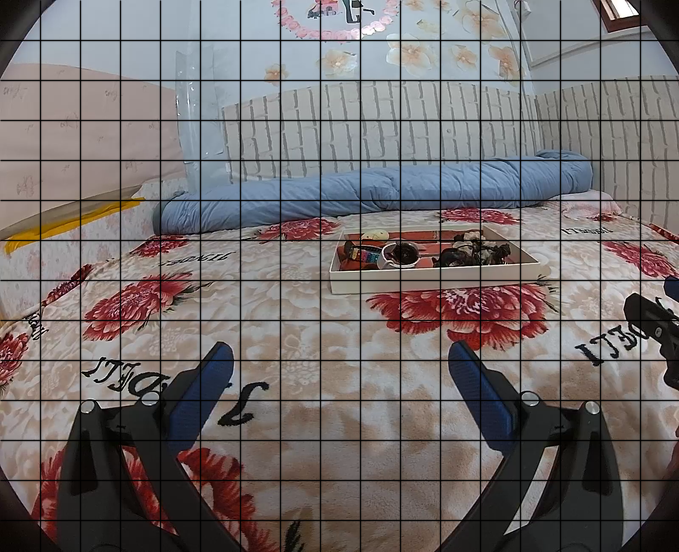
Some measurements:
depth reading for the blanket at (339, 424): 17.2 cm.
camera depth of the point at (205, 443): 14.7 cm.
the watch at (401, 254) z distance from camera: 42.6 cm.
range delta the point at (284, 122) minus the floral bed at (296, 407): 98.4 cm.
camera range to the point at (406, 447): 14.5 cm.
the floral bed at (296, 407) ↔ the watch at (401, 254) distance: 30.6 cm.
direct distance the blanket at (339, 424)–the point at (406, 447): 5.3 cm.
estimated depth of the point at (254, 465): 13.5 cm.
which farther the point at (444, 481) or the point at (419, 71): The point at (419, 71).
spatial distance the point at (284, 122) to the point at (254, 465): 138.3 cm.
